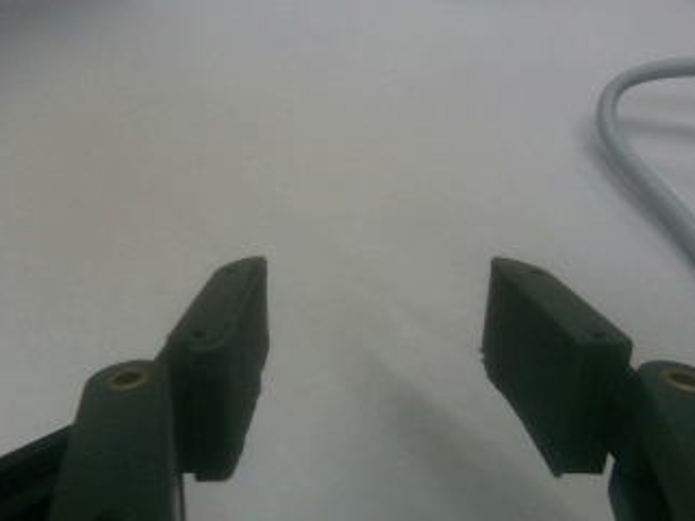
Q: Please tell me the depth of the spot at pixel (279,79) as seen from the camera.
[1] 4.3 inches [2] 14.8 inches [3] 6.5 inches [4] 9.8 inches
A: 4
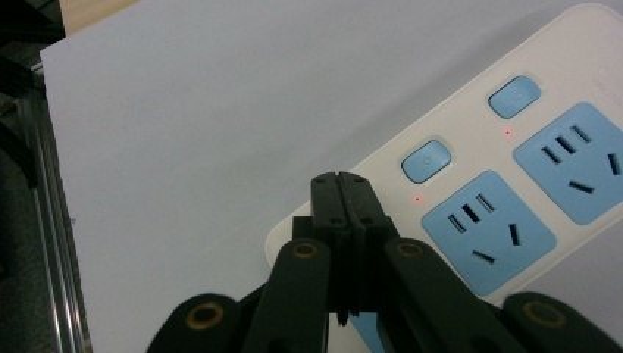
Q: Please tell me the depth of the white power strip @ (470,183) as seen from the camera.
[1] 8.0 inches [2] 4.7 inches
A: 2
